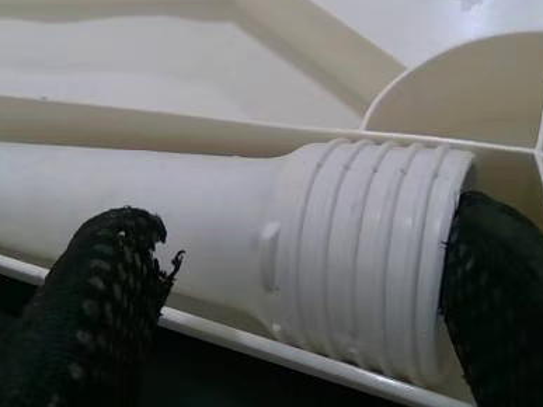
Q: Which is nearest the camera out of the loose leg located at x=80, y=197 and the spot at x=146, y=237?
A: the spot at x=146, y=237
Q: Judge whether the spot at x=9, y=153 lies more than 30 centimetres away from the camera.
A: no
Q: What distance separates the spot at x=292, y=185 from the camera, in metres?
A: 0.101 metres
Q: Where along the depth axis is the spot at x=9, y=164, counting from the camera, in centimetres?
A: 14.0 centimetres
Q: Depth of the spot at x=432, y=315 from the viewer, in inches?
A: 3.5 inches
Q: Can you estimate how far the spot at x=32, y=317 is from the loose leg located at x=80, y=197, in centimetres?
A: 6.8 centimetres
